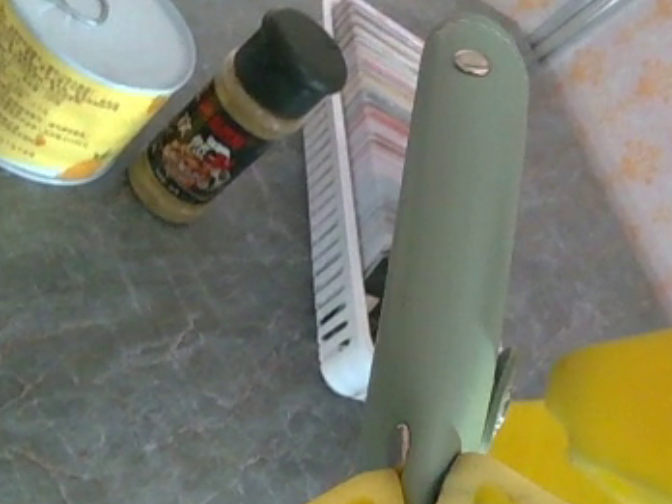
**Which would be the incorrect pick if the instruction was 'take the one on the left in this view', the can at (74, 49) or the spice bottle at (259, 99)?**
The spice bottle

**If the spice bottle at (259, 99) is going to bump into the can at (74, 49) by moving sideways, it has to move which way in the picture, left or right?**
Left

